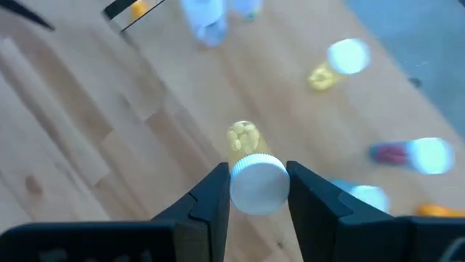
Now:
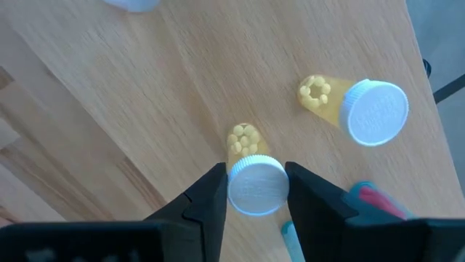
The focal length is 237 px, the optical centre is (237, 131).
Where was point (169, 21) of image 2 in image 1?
[226, 52]
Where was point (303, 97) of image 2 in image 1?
[311, 82]
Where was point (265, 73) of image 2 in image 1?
[285, 73]
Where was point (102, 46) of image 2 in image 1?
[192, 68]
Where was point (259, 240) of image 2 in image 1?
hidden
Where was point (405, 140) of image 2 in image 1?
[397, 106]
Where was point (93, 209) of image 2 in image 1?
hidden
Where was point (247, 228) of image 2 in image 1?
hidden
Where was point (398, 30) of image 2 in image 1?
[362, 38]
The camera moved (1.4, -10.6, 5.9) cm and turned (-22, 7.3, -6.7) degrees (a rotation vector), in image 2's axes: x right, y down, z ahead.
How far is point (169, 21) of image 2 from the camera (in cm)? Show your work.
Match in image 1: (226, 52)
Lens distortion: small
With the camera's turn undone = (226, 52) rotated by (22, -7.3, 6.7) degrees = (207, -76)
Disparity in y = -76 - 21 = -97 px
Pixels from centre = -76 - 131 = -207 px
Depth = (focal length * move down - pixels from centre * move ahead) / disparity = (237 * (-10.6) - (-207) * 5.9) / (-97) = (-2512.2 - (-1221.3)) / (-97) = -1290.9 / (-97) = 13.3 cm
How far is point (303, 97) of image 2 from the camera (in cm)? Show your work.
Match in image 1: (311, 82)
Lens distortion: small
With the camera's turn undone = (311, 82) rotated by (22, -7.3, 6.7) degrees = (299, -14)
Disparity in y = -14 - 97 = -111 px
Pixels from centre = -14 - 131 = -145 px
Depth = (focal length * move down - pixels from centre * move ahead) / disparity = (237 * (-10.6) - (-145) * 5.9) / (-111) = (-2512.2 - (-855.5)) / (-111) = -1656.7 / (-111) = 14.9 cm
